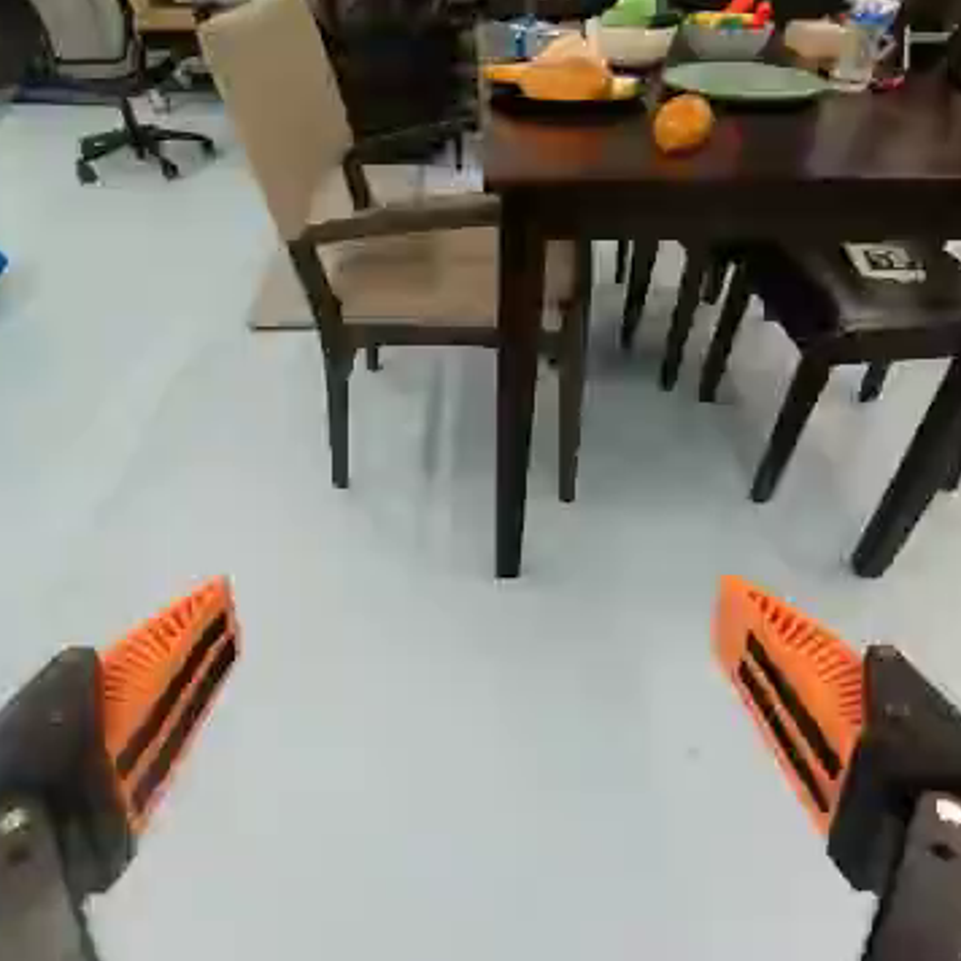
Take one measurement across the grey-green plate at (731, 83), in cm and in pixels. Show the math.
Physical size ≈ 24.2 cm
Edge pixels: (668, 83), (827, 83)
Size in the image = 827 - 668 = 159 px
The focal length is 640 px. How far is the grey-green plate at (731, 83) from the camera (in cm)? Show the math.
Depth = focal length * physical size / size in the image = 640 * 24.2 / 159 = 97.4 cm
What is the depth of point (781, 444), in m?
1.182
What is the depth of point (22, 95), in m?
3.983
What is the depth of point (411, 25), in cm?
290.7
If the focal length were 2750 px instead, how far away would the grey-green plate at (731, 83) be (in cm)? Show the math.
Depth = focal length * physical size / size in the image = 2750 * 24.2 / 159 = 418.6 cm
